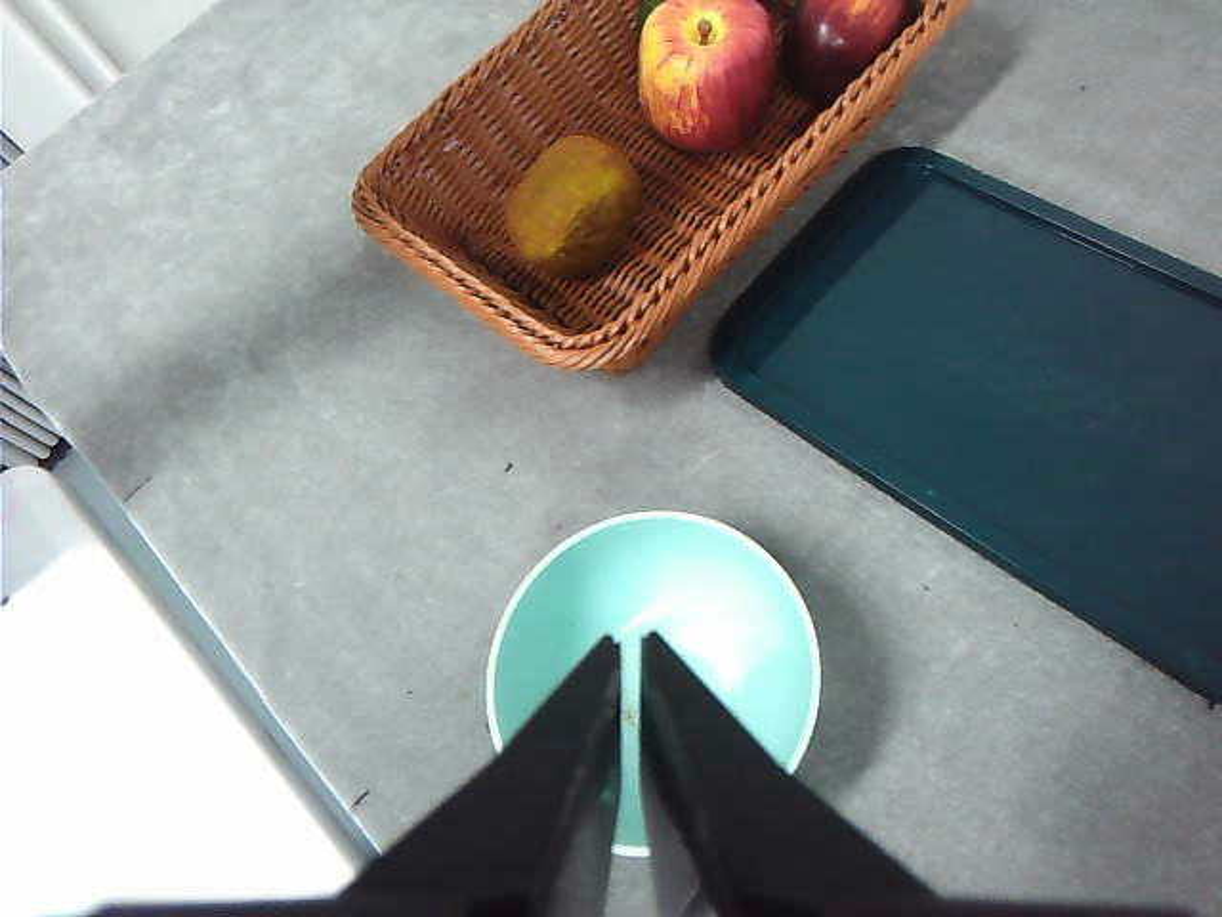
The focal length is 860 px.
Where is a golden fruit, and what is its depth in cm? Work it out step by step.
Pixel: (571, 205)
Edges: (529, 265), (617, 150)
Span in the image = √((617 - 529)² + (265 - 150)²) = 145 px
True span ≈ 7.0 cm
Depth = focal length · true span / span in the image = 860 · 7.0 / 145 = 41.5 cm
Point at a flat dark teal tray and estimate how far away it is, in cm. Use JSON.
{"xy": [993, 381], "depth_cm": 37.8}
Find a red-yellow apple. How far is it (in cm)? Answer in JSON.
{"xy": [707, 75], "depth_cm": 40.9}
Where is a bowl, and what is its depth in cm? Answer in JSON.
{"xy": [737, 593], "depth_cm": 34.9}
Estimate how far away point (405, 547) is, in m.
0.413
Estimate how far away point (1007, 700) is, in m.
0.324
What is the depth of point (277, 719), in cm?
38.8
